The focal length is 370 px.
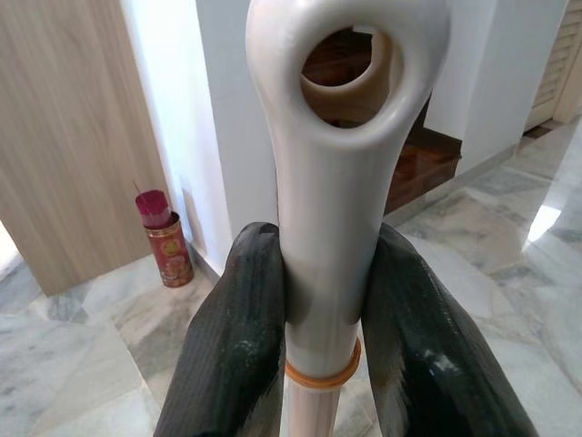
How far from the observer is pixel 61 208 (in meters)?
1.053

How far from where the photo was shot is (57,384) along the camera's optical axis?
911mm

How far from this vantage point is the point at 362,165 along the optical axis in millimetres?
62

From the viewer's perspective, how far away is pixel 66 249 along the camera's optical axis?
1.119m

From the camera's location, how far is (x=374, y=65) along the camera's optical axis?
6.5cm

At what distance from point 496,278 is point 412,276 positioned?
1265 mm

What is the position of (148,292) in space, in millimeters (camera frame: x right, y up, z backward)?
(-462, -237, -1159)

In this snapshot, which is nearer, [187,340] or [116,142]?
[187,340]

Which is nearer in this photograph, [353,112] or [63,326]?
[353,112]

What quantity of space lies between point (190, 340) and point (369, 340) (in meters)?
0.038

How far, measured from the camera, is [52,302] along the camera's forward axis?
44.76 inches

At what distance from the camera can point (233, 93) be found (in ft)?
2.458

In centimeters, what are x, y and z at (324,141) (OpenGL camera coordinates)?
(0.5, 1.2, -6.0)

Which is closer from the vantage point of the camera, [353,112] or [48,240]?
[353,112]

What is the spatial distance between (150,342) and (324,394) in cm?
101.3

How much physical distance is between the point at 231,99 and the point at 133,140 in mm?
488

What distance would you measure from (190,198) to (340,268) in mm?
1036

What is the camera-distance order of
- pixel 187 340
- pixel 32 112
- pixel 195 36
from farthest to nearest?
pixel 32 112 → pixel 195 36 → pixel 187 340

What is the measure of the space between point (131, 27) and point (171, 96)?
0.220m

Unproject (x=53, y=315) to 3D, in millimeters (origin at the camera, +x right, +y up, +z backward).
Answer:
(-721, -292, -1094)

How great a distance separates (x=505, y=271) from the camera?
1189 mm

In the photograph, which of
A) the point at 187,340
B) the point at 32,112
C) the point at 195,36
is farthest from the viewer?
the point at 32,112

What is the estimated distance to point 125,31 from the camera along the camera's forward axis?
947 millimetres
